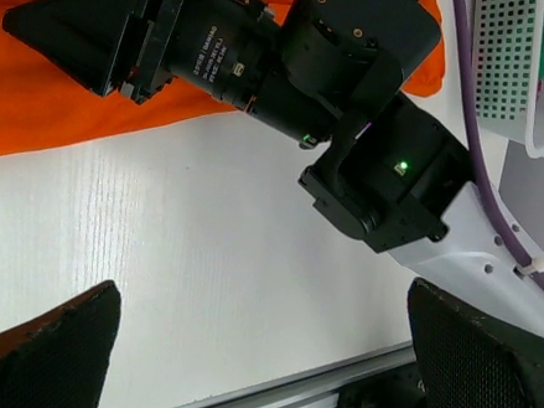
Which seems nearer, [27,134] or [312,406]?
[27,134]

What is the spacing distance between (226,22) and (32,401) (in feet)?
0.746

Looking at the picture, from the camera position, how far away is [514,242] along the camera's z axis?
283mm

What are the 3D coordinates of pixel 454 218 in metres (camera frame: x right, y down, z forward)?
(0.107, 0.009, 0.283)

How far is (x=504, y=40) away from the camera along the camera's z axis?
2.013 feet

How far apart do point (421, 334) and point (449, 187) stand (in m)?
0.176

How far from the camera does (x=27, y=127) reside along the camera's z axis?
0.329 metres

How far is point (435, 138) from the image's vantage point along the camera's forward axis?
0.930ft

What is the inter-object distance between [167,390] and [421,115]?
0.341 meters

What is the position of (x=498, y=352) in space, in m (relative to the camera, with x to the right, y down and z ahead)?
(0.042, 0.028, 0.088)

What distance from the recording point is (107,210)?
0.381 m

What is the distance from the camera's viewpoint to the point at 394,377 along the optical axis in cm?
69.1

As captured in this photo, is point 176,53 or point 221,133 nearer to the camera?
point 176,53

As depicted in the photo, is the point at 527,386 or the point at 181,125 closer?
the point at 527,386

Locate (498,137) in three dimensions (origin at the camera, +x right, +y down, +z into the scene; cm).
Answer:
(36.2, -10.7, 77.4)

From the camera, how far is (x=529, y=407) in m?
0.078

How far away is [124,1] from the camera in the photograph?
0.856 feet

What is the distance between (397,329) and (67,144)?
528 mm

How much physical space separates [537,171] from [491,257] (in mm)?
645

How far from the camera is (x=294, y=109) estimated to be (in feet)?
0.934

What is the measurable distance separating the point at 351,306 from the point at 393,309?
0.322ft

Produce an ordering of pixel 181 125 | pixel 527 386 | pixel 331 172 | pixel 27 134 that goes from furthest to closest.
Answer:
pixel 181 125
pixel 27 134
pixel 331 172
pixel 527 386

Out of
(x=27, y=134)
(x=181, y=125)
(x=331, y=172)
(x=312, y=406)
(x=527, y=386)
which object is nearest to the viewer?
(x=527, y=386)
